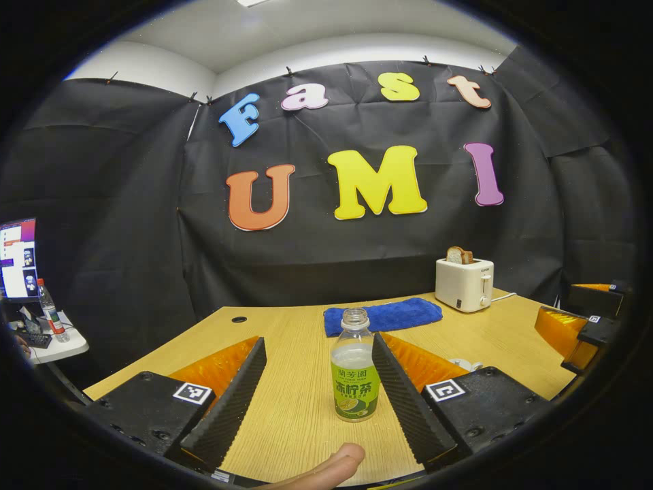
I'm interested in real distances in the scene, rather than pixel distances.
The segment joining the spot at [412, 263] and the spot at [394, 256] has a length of 7 cm.
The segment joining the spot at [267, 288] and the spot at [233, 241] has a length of 24 cm.
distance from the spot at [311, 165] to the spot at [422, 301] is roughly 66 cm
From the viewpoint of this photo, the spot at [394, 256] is 70 cm away.
